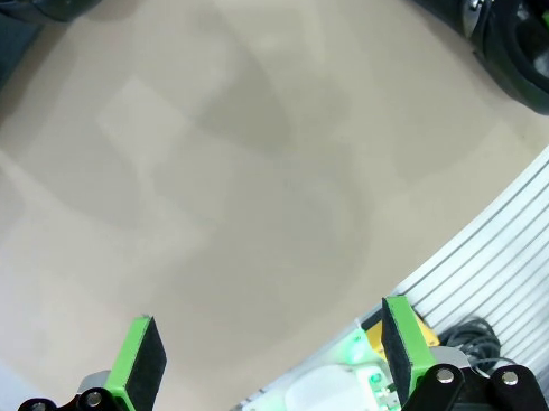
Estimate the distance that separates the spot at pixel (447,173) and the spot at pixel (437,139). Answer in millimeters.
34mm
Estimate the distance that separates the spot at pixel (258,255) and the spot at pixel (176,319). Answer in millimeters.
107mm
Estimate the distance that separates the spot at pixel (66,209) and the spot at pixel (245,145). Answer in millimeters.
172mm
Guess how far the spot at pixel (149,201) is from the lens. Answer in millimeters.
335mm
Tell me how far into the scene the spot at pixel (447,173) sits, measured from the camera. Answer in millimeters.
343mm
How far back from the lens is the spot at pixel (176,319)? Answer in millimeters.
380mm
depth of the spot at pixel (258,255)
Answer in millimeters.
360mm
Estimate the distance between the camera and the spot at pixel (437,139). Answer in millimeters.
331mm
